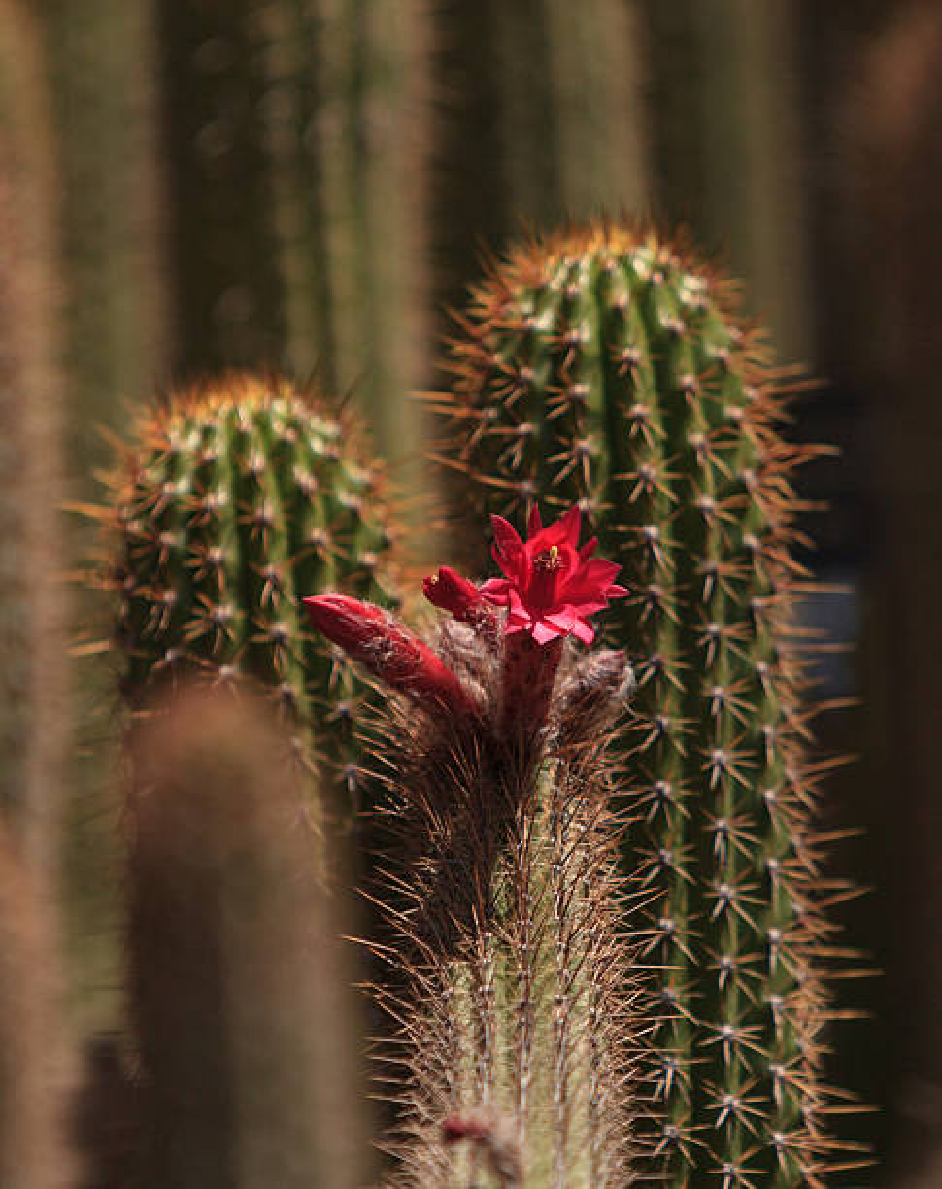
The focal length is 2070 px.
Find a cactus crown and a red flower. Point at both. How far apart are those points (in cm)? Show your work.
Cactus crown: at (700, 645), depth ~ 58.3 cm
Red flower: at (387, 649), depth ~ 49.9 cm
Gap across the image ~ 8.5 cm
Depth gap = 58.3 - 49.9 = 8.4 cm
Total distance = sqrt(gap across the image**2 + depth gap**2) = sqrt(8.5**2 + 8.4**2) = 12.0 cm
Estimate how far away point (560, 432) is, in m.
0.588
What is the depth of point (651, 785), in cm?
57.1
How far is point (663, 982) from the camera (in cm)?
56.6
